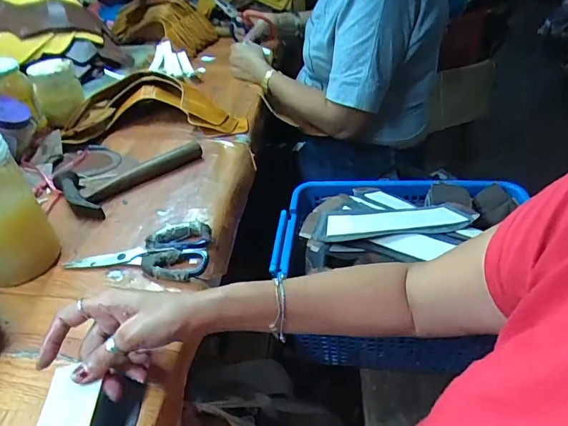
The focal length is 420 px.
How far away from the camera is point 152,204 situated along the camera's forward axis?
608 mm

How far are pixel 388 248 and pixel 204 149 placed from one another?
33.8 cm

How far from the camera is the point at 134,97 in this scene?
81.6 cm

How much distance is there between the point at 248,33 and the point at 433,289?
2.857 ft

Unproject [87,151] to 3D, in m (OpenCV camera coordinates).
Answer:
(-0.345, -0.109, 0.738)

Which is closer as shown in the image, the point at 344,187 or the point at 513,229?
the point at 513,229

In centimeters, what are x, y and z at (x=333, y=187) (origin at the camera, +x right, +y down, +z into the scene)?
(9.2, -4.8, 78.8)

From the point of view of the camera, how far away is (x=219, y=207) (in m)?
0.602

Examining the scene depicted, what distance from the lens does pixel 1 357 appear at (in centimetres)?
43.2

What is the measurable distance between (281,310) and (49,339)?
8.17 inches

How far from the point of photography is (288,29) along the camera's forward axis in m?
1.143

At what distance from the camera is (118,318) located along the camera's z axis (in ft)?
1.222

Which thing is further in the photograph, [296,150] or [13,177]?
[296,150]

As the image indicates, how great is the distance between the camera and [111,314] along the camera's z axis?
1.230ft

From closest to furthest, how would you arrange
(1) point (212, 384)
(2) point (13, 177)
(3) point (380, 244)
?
(2) point (13, 177) → (3) point (380, 244) → (1) point (212, 384)

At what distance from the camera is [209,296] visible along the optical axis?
1.251 ft

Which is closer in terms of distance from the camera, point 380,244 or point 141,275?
point 141,275

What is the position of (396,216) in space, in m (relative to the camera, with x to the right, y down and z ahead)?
(0.173, 0.006, 0.644)

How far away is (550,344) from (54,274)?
0.518 metres

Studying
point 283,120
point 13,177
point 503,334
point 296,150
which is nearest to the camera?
point 503,334

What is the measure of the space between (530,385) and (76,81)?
0.887m

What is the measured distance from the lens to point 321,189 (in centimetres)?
79.2

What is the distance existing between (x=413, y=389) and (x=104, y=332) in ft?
1.584
